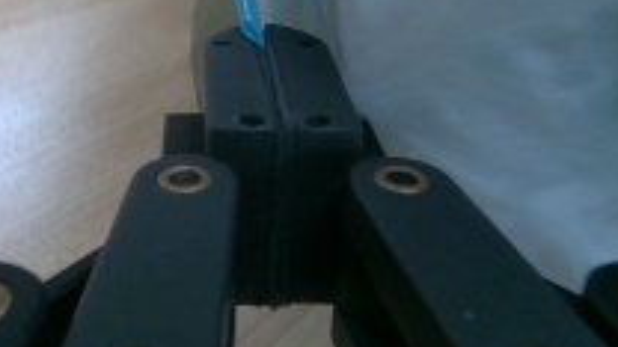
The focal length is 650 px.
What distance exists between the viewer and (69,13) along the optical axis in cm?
18.8

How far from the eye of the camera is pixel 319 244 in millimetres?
94

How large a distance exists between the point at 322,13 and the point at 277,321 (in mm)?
95

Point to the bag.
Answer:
[598, 13]

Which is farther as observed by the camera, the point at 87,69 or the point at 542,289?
the point at 87,69

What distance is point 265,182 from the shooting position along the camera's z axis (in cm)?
8.9

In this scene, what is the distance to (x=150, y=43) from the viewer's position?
0.20m

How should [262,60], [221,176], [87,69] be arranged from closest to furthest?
[221,176]
[262,60]
[87,69]

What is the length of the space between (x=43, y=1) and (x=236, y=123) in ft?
0.42

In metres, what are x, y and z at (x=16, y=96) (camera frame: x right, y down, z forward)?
(-0.084, -0.022, 0.174)

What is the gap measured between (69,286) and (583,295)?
0.172 feet

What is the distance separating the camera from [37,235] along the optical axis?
16.8cm

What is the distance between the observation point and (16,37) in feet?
0.58

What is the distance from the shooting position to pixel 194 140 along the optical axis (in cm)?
9.7

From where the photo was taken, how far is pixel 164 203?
0.07m

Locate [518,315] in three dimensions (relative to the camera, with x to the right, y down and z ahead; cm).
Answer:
(1.8, 1.2, 6.2)

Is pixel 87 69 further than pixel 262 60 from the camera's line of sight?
Yes

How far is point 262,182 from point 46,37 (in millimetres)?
125
